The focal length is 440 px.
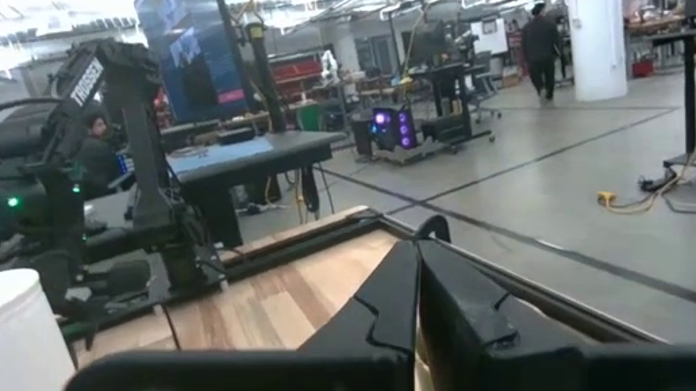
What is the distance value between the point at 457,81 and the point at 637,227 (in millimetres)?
3365

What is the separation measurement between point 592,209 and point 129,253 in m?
2.916

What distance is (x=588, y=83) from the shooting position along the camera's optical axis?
225.49 inches

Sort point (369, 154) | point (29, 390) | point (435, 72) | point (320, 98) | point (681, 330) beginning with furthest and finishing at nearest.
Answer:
point (320, 98), point (369, 154), point (435, 72), point (681, 330), point (29, 390)

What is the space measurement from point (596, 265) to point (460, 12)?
15.547 feet

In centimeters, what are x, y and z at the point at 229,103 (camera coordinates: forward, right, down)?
(108.8, -29.1, -22.7)

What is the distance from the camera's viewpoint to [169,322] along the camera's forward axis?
692mm

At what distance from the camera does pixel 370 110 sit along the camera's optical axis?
5720mm

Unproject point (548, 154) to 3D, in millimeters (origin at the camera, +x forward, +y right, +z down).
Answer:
(4378, 2057, -418)

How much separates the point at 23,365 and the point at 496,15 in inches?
272.82

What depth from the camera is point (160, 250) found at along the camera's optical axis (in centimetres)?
74.9

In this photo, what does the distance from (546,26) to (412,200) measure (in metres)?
4.055

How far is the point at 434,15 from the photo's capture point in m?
6.037

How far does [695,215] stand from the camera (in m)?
2.535

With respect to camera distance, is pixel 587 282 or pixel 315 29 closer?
pixel 587 282

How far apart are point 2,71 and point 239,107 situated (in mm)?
5772

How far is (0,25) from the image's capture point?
520.5 cm

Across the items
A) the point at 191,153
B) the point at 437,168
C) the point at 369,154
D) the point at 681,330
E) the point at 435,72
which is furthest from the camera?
the point at 369,154

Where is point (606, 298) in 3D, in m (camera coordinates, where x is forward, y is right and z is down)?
(1.991, 1.209, 0.480)

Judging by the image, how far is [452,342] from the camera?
0.075m

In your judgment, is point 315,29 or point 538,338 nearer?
point 538,338

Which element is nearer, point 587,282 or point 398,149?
point 587,282

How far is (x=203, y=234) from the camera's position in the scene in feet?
2.526
